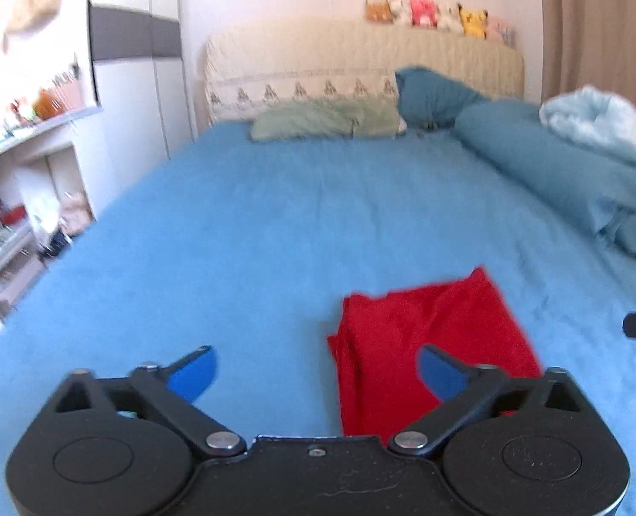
<question>From where the camera sits, does the small red garment located at column 410, row 329 lie nearer than the spot at pixel column 522, row 78? If it isn't there, say 'skip'.</question>
<answer>Yep</answer>
<question>Point to the rolled blue duvet. If it isn't there, say 'skip'.</question>
<answer>column 569, row 177</answer>
<question>How far is it from the spot at pixel column 414, row 129 over to the cream headboard located at column 364, row 53? Use meters. If it isn't there, say 'skip'.</question>
<answer>Approx. 0.499 m</answer>
